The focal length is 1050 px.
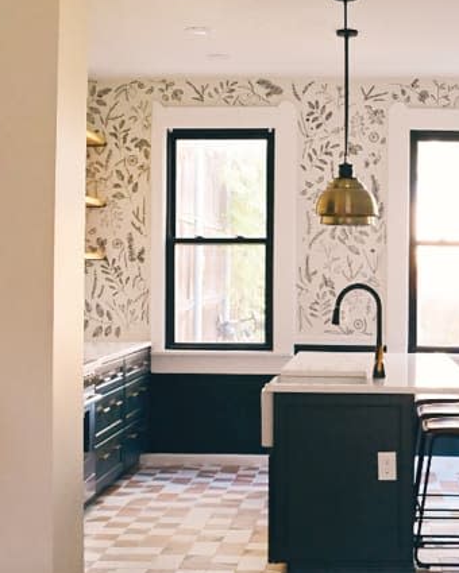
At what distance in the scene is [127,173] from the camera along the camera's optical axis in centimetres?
755

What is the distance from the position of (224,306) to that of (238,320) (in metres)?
0.14

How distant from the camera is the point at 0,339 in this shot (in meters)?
3.36

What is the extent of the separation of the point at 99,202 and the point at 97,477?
6.56 feet

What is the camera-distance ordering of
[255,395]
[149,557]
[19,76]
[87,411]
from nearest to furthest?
[19,76], [149,557], [87,411], [255,395]

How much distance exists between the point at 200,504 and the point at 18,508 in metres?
2.80

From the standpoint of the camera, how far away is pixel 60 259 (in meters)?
3.38

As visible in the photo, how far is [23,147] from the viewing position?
3.35 m

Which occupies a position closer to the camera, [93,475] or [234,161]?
[93,475]

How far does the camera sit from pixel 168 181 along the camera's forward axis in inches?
296

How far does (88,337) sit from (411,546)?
380 centimetres

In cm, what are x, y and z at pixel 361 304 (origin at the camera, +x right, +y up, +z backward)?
(93, -12, -732)

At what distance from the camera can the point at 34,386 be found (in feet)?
11.0

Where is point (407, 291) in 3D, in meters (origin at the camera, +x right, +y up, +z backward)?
(1.25, -0.04, -7.30)

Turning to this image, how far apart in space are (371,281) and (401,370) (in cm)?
230

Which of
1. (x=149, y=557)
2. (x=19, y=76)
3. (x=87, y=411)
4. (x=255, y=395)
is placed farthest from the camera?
(x=255, y=395)

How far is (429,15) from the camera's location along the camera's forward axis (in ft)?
18.0

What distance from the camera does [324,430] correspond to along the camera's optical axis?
4.36 metres

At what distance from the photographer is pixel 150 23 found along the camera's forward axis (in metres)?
5.88

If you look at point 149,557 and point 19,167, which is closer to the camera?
point 19,167

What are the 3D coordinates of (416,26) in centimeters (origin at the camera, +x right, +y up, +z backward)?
(104, 145, -573)

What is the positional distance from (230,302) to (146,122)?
4.64ft

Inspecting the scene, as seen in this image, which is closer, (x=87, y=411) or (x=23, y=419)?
(x=23, y=419)
